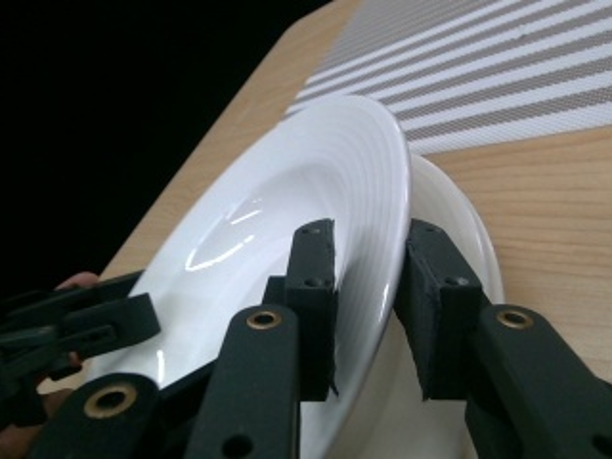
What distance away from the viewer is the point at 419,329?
0.079 m

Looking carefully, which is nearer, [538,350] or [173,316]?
[538,350]

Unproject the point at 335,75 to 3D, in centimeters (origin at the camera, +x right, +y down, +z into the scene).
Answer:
(2.9, -15.0, 40.2)

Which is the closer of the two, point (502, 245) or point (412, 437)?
point (412, 437)

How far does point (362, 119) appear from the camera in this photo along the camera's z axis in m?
0.153

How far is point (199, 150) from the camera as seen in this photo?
1.797 ft

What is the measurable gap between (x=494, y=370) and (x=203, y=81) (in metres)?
1.323

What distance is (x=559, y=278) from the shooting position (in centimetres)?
14.4

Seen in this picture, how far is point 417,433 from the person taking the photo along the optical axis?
0.102 meters

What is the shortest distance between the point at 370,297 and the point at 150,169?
1212 millimetres

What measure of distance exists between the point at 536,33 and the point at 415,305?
235 millimetres

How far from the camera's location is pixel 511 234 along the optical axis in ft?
0.552

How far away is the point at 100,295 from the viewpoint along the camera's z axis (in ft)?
0.859

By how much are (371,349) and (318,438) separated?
0.81 inches

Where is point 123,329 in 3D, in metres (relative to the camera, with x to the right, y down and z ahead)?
(-0.091, 0.050, 0.213)

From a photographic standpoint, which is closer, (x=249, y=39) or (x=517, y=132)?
(x=517, y=132)

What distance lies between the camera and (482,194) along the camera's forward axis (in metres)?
0.192

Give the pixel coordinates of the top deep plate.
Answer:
(310, 213)
